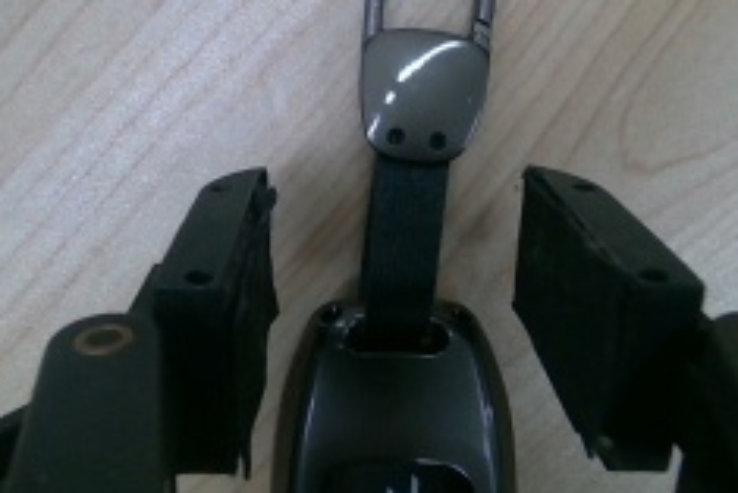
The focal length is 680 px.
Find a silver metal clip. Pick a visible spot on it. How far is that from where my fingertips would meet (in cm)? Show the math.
Where the fingertips would meet: pixel (385, 230), depth ≈ 11.4 cm
Silver metal clip: pixel (425, 67), depth ≈ 10.8 cm
Ahead = object depth - fingertip depth = 10.8 - 11.4 = -0.6 cm
Right of the fingertips ≈ 0.6 cm
Down from the fingertips ≈ -2.6 cm
Straight-line distance = sqrt(ahead^2 + right^2 + down^2) = sqrt((-0.6)^2 + 0.6^2 + (-2.6)^2) = 2.7 cm
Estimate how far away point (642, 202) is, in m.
0.119
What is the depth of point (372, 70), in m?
0.109
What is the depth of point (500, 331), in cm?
12.4
